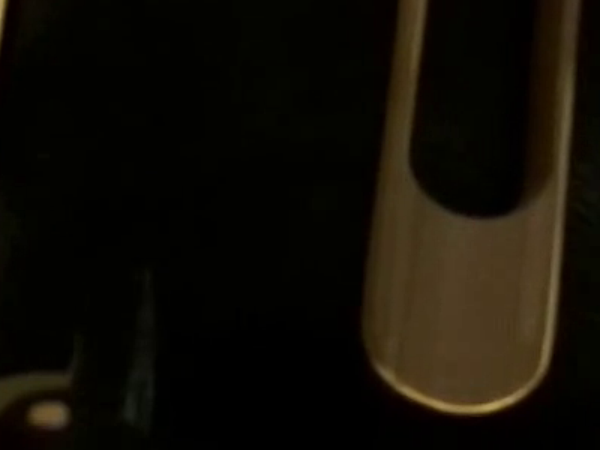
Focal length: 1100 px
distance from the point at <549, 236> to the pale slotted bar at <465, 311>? ~1.6 cm
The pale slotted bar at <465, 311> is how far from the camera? ~15.8 cm
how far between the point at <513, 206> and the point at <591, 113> ~3.0 cm
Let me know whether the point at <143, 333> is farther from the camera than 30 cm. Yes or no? no
